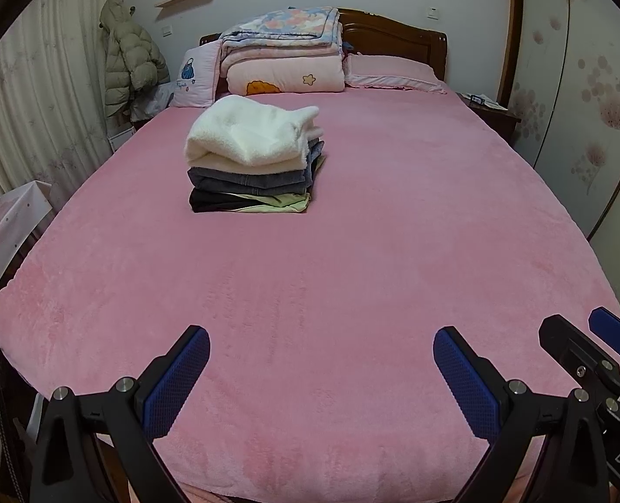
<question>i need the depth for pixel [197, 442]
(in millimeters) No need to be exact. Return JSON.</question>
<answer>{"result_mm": 229}</answer>
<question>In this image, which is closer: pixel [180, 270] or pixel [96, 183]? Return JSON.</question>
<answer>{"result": "pixel [180, 270]"}</answer>
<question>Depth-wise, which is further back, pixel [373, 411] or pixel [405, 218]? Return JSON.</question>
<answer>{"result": "pixel [405, 218]"}</answer>
